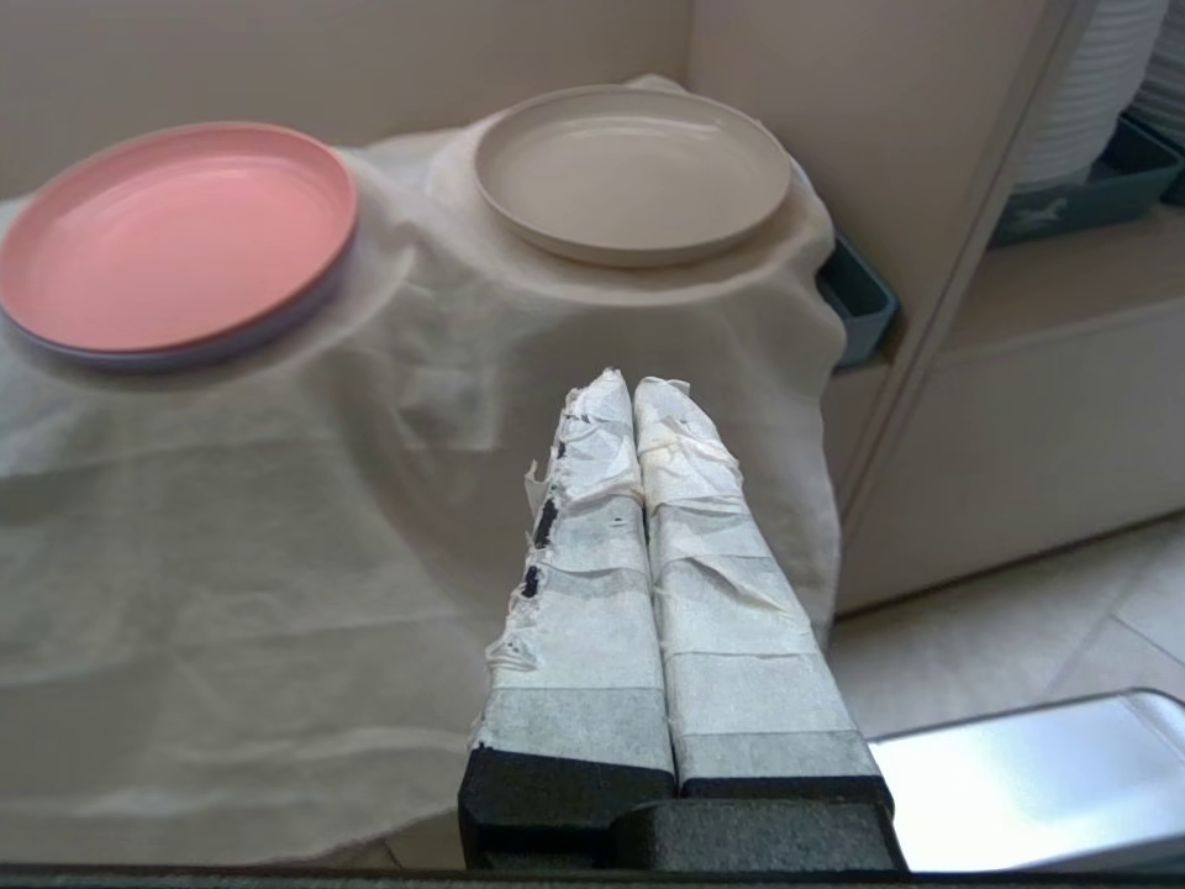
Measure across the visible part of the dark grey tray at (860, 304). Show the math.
Real size ≈ 8.5 cm
Edge pixels: (842, 235), (873, 354)
Apparent size = √((873 − 842)² + (354 − 235)²) = 123 px
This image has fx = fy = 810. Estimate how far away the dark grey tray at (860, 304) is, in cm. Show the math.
Distance from the camera = focal length × real size ÷ apparent size = 810 × 8.5 ÷ 123 = 56.0 cm
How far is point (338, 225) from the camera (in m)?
0.464
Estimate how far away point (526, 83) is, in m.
0.681
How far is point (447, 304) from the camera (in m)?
0.462
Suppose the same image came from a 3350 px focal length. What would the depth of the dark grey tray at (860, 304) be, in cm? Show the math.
Distance from the camera = focal length × real size ÷ apparent size = 3350 × 8.5 ÷ 123 = 231.5 cm
